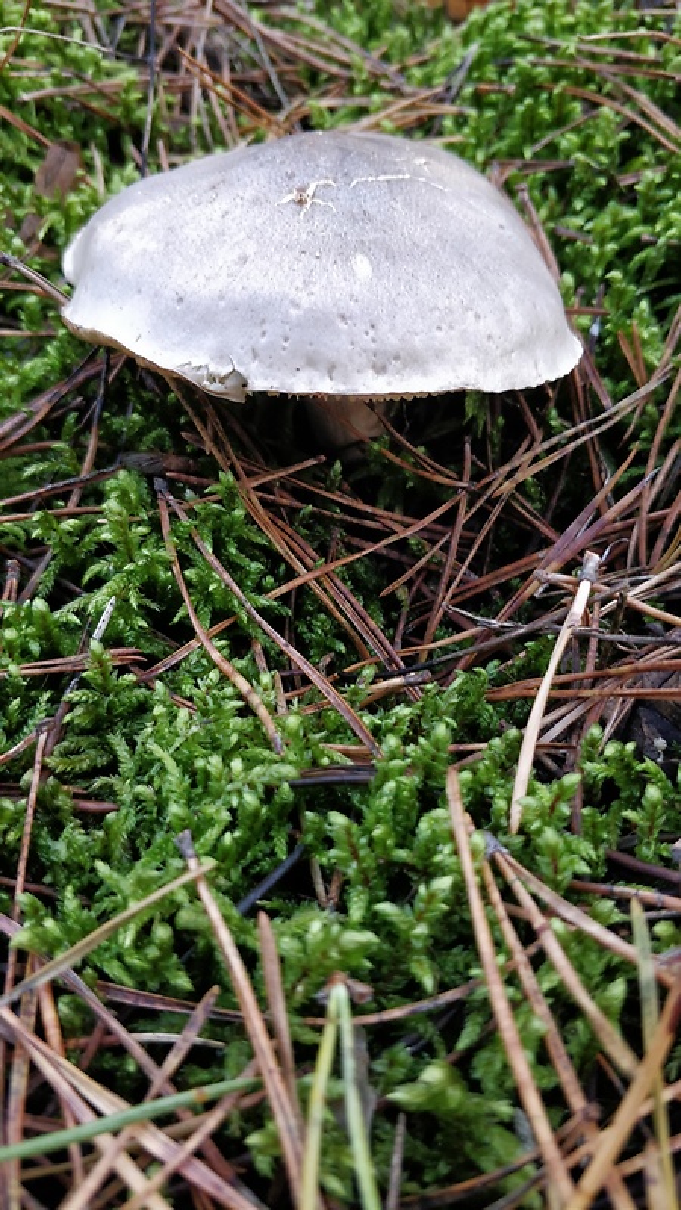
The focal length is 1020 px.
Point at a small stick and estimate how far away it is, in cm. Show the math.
Pixel: (545, 684)
Endpoints: (512, 832), (590, 551)
Apparent span = sqrt((590 - 512)**2 + (832 - 551)**2) = 292 px
Actual span ~ 4.2 cm
Distance from the camera = focal length * actual span / apparent span = 1020 * 4.2 / 292 = 14.7 cm
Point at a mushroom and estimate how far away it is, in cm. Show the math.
Pixel: (321, 276)
Endpoints: (67, 257), (557, 294)
Apparent span = sqrt((557 - 67)**2 + (294 - 257)**2) = 491 px
Actual span ~ 7.3 cm
Distance from the camera = focal length * actual span / apparent span = 1020 * 7.3 / 491 = 15.2 cm
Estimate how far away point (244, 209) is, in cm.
15.3
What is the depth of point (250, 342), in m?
0.14
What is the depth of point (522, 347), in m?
0.15
